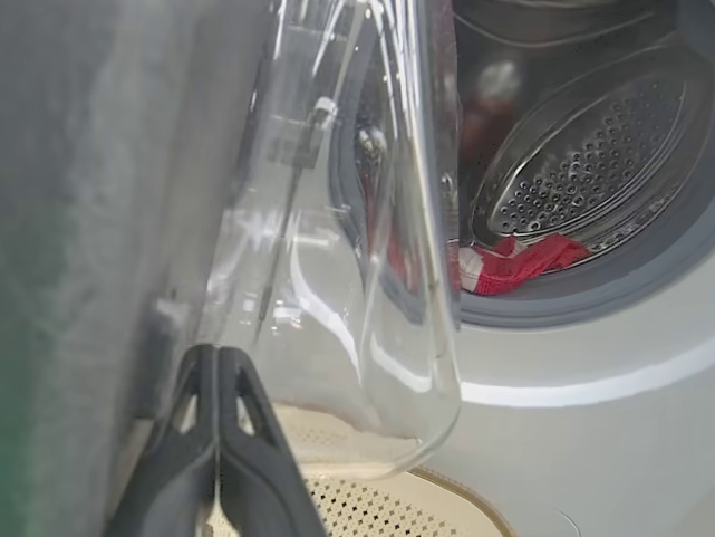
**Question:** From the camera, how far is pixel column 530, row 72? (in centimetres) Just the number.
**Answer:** 50.8

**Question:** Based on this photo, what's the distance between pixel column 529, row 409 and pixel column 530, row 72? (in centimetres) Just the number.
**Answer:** 30.1

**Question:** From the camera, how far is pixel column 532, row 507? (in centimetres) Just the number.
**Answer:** 61.0

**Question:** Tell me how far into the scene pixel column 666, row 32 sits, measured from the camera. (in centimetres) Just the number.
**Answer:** 46.3

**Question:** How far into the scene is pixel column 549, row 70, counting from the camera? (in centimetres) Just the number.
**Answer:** 50.5

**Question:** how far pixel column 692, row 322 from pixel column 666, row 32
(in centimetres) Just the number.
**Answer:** 23.0

